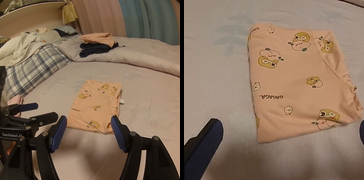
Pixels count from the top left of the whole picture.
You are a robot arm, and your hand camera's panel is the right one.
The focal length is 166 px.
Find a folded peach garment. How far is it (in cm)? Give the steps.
Pixel: (301, 81)
Edge pixels: (250, 84), (348, 73)
Apparent size = √((348 - 250)² + (84 - 73)²) = 99 px
Real size ≈ 12.9 cm
Distance from the camera = focal length · real size / apparent size = 166 · 12.9 / 99 = 21.6 cm
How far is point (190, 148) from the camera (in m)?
0.070
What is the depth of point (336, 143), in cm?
18.2
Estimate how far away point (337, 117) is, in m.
0.187
